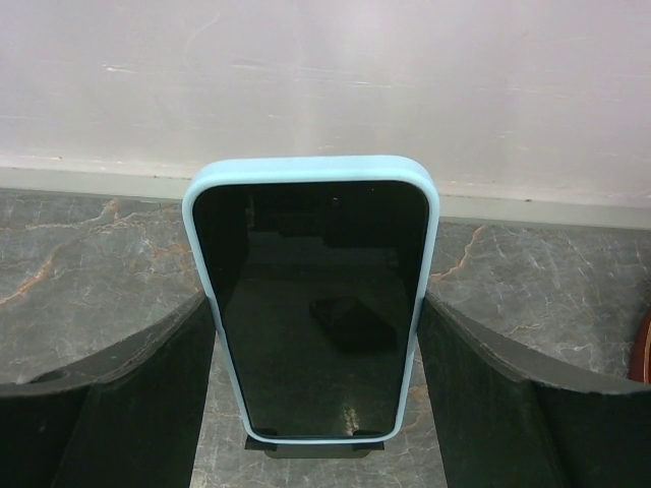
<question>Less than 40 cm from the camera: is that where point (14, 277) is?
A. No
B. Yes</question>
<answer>B.</answer>
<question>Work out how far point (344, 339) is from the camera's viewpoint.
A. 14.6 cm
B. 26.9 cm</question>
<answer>A.</answer>
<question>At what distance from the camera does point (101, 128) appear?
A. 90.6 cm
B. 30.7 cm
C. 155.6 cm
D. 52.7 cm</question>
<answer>B.</answer>
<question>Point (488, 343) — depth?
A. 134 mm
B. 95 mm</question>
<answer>B.</answer>
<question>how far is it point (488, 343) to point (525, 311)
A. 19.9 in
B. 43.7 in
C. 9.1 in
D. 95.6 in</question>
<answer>C.</answer>
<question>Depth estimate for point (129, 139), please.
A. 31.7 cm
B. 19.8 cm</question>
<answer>A.</answer>
